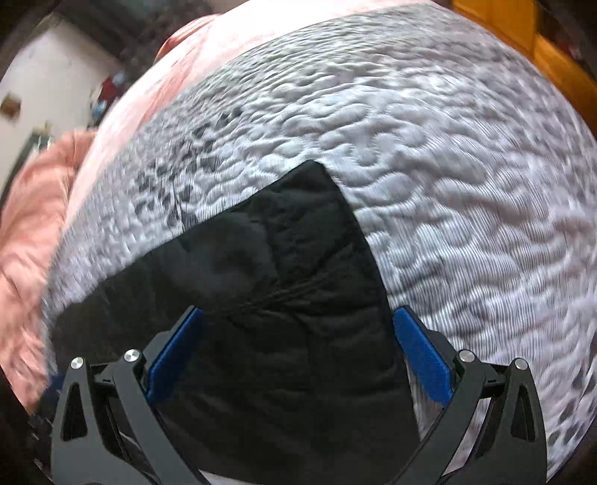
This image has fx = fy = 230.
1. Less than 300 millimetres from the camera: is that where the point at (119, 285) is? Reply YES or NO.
YES
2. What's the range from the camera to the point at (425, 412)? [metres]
0.076 metres
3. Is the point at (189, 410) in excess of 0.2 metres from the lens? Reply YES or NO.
NO
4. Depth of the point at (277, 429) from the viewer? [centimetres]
10.0 centimetres
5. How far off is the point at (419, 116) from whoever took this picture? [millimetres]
113 millimetres
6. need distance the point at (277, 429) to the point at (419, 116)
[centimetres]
20.5 centimetres
